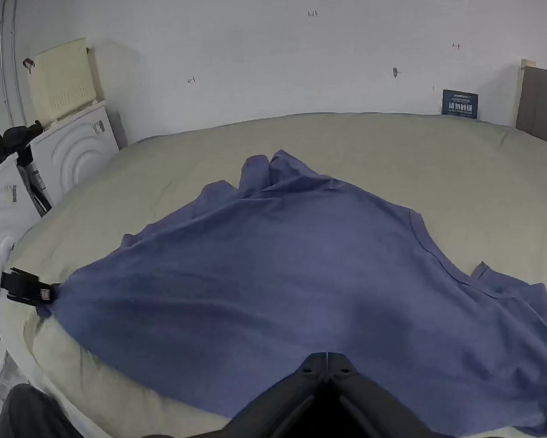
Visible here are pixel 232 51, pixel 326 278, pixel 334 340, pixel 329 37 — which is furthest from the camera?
pixel 232 51

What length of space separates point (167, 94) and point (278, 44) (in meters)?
0.665

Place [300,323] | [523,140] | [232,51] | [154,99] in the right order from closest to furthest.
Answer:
[300,323], [523,140], [232,51], [154,99]

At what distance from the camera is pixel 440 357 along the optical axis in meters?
0.159

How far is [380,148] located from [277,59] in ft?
2.437

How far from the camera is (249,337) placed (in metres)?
0.221

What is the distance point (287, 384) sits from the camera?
76 millimetres

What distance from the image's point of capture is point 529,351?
0.387 feet

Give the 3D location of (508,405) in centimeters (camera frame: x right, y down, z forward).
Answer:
(18.9, 15.6, 9.7)

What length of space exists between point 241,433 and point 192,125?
1437 mm

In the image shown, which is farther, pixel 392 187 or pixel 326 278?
pixel 392 187

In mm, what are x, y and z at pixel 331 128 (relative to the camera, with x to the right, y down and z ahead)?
(174, -295, 758)

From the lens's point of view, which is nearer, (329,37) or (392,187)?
(392,187)

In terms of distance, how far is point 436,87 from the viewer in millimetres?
825

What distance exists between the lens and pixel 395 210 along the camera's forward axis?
324mm

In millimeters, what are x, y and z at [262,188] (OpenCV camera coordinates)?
(-19, -50, 406)

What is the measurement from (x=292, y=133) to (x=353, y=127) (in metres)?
0.199

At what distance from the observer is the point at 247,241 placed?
32.5 cm

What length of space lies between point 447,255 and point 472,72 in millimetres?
1051

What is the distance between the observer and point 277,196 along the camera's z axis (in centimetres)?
38.2

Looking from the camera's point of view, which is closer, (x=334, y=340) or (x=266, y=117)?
(x=334, y=340)

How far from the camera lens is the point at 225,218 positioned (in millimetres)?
364

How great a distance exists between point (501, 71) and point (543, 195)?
2.808 ft
